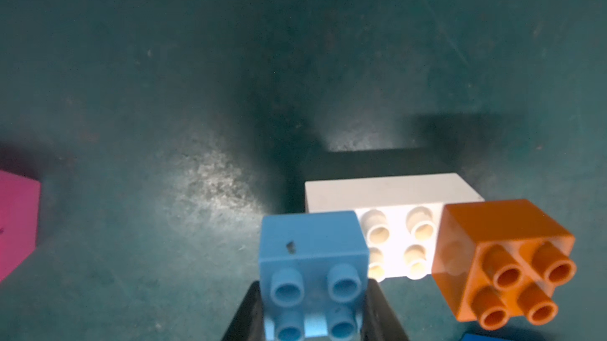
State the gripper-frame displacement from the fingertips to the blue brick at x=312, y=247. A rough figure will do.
Right 0 centimetres; up 3 centimetres; back 0 centimetres
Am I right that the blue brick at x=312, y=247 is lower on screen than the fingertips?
No
